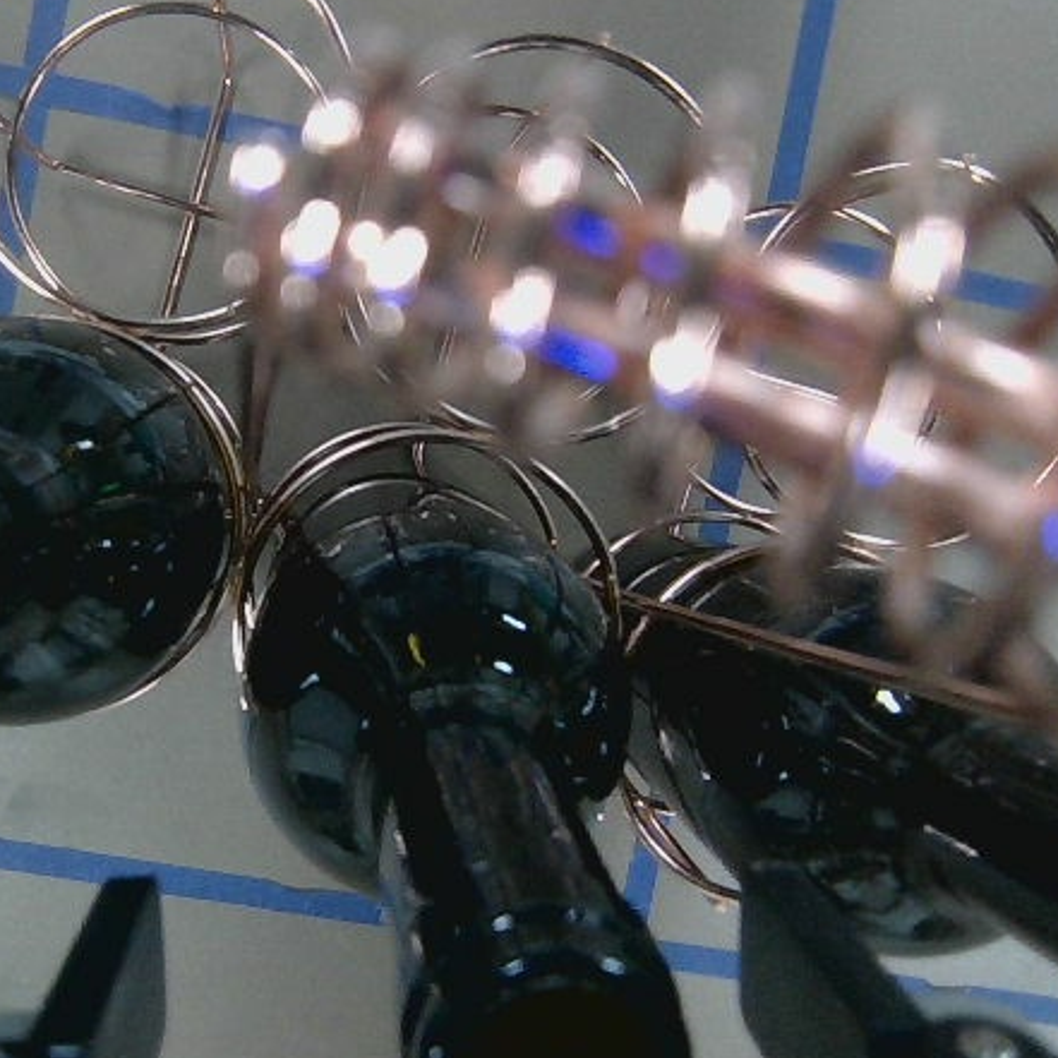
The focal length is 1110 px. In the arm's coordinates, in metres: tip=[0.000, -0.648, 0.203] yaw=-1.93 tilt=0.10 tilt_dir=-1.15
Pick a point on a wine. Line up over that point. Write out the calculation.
Wine: at (418, 692)
Where the gripper would land: (360, 668)
Offset right in the image ~ -0.002 m
Offset up in the image ~ 0.028 m (as if seen from straight overhead; perspective puts the point's pixel below the landing spot)
Image right, in the arm's axes = (cos(yaw), sin(yaw)) = (cos(-1.93), sin(-1.93)) = (-0.352, -0.936)
Image up, in the arm's axes = (-sin(yaw), cos(yaw)) = (0.936, -0.352)
Move = offset right * image right + offset up * image up = -0.002 * (-0.352, -0.936) + 0.028 * (0.936, -0.352) = (0.027, -0.008) m
Goal = tip + move = (0.000, -0.648) + (0.027, -0.008) = (0.027, -0.656) m
Distance to move = sqrt(0.027**2 + (-0.008)**2) = 0.028 m
Lined up to begin with (within 0.02 m)? 0.028 >= 0.02, so no
